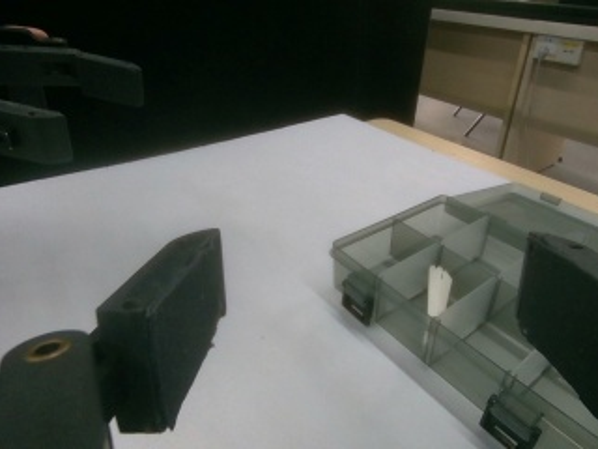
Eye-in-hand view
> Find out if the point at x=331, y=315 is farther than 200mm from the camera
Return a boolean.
true
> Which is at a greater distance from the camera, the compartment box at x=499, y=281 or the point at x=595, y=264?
the compartment box at x=499, y=281
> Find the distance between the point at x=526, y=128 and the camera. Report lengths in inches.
around 64.8in
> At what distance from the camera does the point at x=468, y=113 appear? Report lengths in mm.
around 2686mm
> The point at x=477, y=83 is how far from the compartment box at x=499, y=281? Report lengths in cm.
around 172.5cm
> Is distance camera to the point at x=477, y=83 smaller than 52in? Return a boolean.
false
